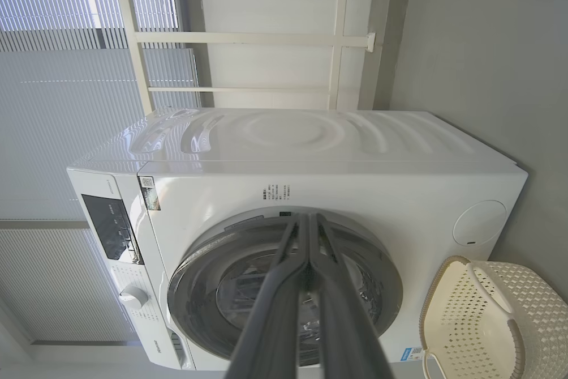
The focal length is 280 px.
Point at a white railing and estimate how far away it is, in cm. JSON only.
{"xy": [334, 40], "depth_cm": 109.7}
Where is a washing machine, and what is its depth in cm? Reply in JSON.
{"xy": [193, 186], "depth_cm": 44.5}
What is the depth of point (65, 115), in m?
1.313
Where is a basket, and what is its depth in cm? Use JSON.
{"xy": [505, 296], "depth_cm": 39.7}
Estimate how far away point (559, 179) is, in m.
0.442
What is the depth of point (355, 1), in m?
1.113
